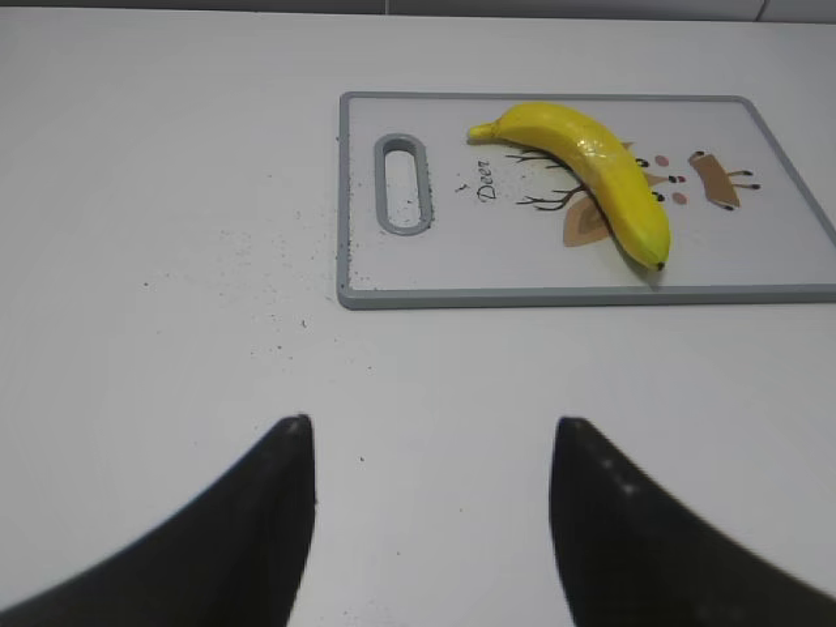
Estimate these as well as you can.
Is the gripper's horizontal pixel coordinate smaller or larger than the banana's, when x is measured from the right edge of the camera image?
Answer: Larger.
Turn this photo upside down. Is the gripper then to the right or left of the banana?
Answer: Right.
